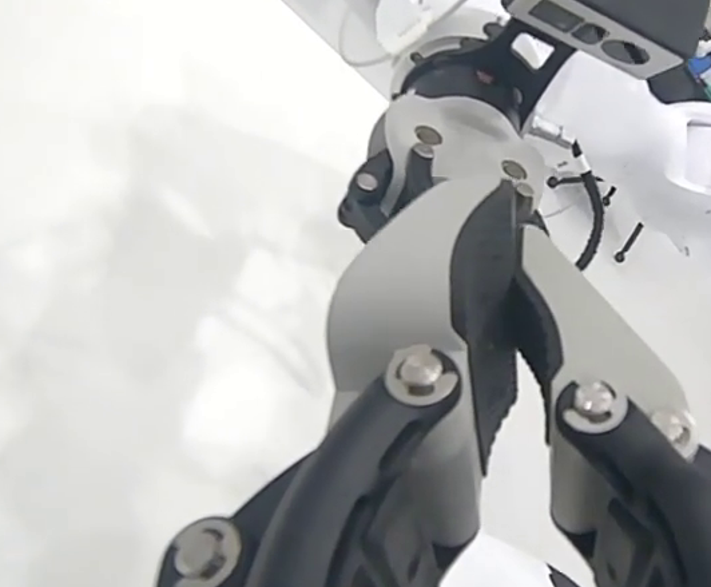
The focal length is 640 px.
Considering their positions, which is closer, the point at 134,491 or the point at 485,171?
the point at 485,171

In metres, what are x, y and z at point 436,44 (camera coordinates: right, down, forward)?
(0.036, -0.117, 0.291)

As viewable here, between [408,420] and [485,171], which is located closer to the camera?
[408,420]

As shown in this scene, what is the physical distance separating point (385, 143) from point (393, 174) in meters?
0.018

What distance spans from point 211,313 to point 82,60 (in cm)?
18.6

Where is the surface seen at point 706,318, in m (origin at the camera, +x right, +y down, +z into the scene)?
(2.224, 0.189, 3.776)

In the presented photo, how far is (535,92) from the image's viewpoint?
0.950ft

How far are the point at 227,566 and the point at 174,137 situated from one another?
0.424 m

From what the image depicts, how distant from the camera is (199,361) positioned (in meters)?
0.398

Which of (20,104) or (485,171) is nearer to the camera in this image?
(485,171)

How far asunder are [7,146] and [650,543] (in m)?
0.391

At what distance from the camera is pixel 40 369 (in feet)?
1.105

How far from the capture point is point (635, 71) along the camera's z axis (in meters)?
0.215

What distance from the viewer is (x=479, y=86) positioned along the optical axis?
282mm

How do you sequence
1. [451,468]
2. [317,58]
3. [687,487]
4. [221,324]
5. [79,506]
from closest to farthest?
[687,487] → [451,468] → [79,506] → [221,324] → [317,58]

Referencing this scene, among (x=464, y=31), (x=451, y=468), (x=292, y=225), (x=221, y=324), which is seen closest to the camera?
(x=451, y=468)

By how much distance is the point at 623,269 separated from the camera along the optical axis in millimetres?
3181

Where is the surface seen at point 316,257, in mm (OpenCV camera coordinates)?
(-29, -28, 512)

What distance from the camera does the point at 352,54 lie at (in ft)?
7.223

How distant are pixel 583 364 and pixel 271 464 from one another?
32.7 cm

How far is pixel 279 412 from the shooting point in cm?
41.9

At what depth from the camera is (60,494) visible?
317 mm
